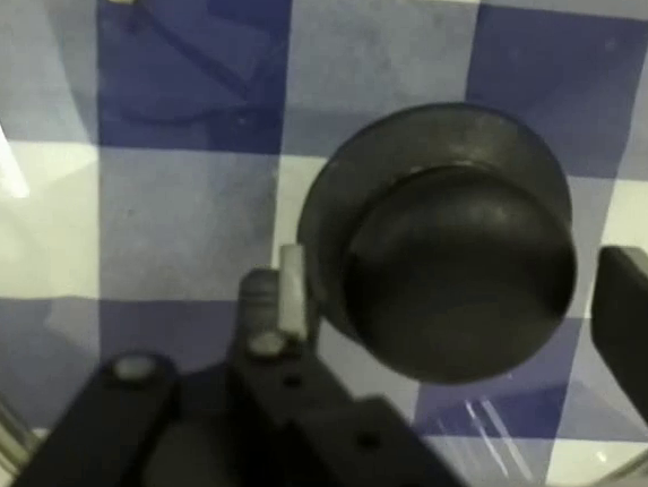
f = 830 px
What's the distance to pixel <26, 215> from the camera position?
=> Approx. 19.9 centimeters.
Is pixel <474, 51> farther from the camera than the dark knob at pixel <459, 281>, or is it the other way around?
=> Pixel <474, 51>.
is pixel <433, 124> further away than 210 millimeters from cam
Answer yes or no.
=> No.
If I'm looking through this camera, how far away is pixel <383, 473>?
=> Approx. 9.2 centimeters.
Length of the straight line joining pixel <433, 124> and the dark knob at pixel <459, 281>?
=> Approx. 3.3 centimeters.
